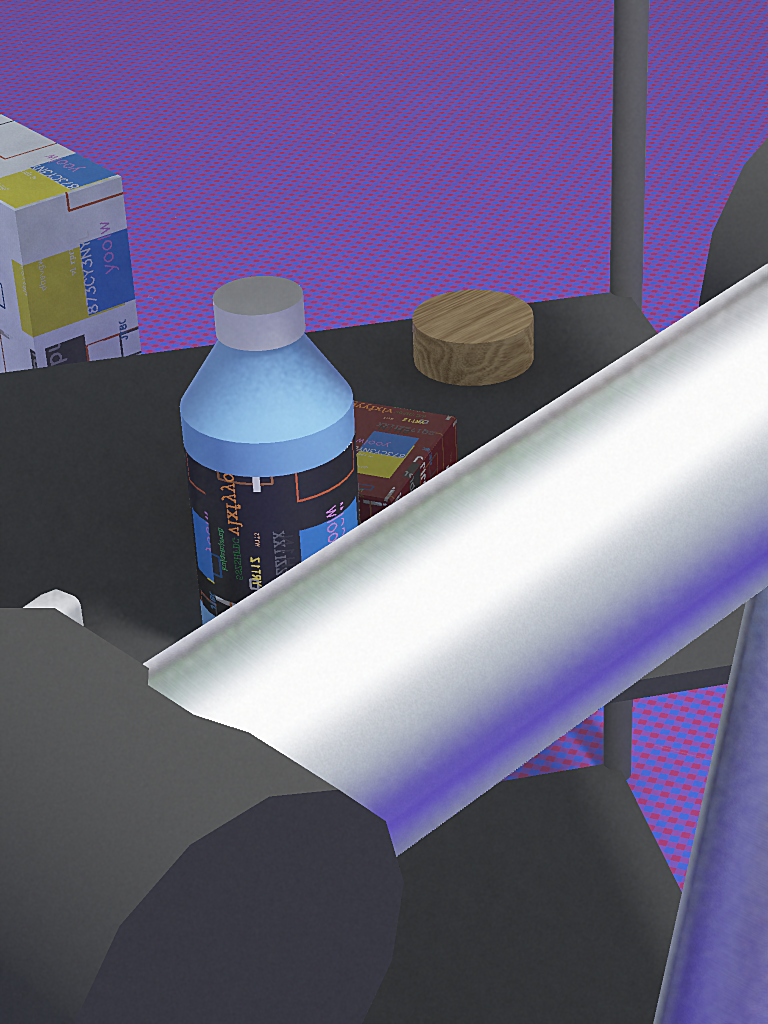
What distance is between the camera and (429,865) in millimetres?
1070

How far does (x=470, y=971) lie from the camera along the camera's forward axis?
1004 millimetres

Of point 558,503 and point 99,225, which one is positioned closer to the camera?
point 558,503

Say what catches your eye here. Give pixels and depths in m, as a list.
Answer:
- bottle [265, 445]: 0.697 m

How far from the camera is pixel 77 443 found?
2.907 feet

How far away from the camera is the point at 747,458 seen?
0.47 metres

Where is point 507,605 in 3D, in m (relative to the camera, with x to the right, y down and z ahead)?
(0.026, 0.019, 0.437)

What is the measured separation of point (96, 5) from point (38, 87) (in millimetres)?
253

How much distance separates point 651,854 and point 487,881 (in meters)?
0.09

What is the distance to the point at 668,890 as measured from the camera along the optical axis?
41.19 inches

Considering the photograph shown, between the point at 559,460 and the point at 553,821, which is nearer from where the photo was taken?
the point at 559,460

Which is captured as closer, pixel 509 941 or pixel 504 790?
pixel 509 941

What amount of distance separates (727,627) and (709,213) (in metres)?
1.06

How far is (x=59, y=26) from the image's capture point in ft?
7.38

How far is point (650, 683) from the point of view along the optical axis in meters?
0.73

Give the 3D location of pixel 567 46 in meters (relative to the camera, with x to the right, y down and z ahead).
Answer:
(0.185, -0.469, 2.129)

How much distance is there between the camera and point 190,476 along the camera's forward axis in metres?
0.72

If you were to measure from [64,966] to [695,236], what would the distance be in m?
1.42
